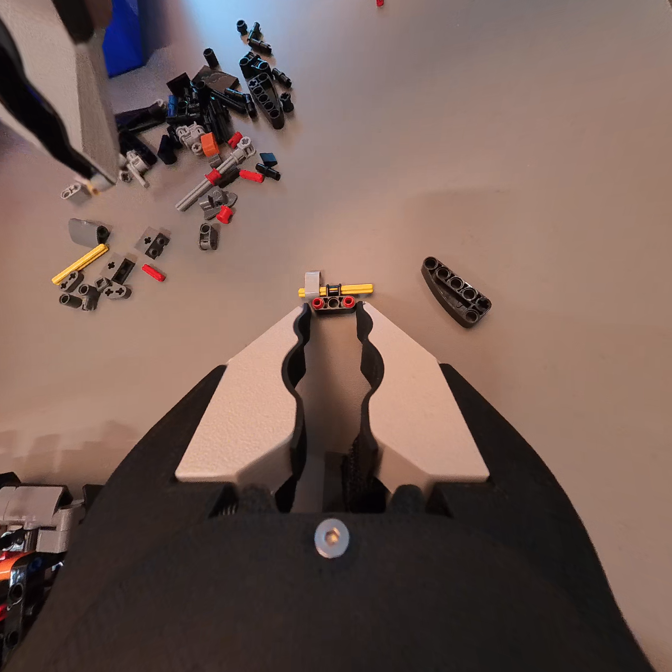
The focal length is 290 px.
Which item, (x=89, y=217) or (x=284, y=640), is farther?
(x=89, y=217)

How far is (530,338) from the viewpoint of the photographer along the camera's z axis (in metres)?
0.139

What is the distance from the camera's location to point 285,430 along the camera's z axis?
0.237 ft

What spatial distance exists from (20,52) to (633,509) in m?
0.283

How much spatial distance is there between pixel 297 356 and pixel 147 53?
0.954ft

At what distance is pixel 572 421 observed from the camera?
0.129m

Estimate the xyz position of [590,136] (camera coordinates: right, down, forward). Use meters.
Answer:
(0.137, -0.107, 0.158)

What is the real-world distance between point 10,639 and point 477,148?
0.316 meters

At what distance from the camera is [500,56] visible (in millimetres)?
178

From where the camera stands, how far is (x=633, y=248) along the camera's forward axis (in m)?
0.142

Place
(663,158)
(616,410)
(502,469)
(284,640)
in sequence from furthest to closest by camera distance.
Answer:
(663,158) > (616,410) > (502,469) > (284,640)

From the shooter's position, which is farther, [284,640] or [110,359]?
[110,359]

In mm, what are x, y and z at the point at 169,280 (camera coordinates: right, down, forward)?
(-101, -33, 175)

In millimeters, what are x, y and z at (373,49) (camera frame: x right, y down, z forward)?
(24, -190, 194)

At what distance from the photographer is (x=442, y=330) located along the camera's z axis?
0.478ft

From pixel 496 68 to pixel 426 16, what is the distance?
2.54 inches

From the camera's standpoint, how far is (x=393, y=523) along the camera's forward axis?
0.167 feet

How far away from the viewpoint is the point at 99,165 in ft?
0.457

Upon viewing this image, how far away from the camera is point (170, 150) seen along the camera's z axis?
18.9 cm

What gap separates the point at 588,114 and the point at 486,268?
10.7 centimetres

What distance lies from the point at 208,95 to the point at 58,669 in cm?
27.2

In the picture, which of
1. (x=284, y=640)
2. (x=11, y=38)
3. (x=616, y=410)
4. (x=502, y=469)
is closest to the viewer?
(x=284, y=640)

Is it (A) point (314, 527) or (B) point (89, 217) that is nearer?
(A) point (314, 527)
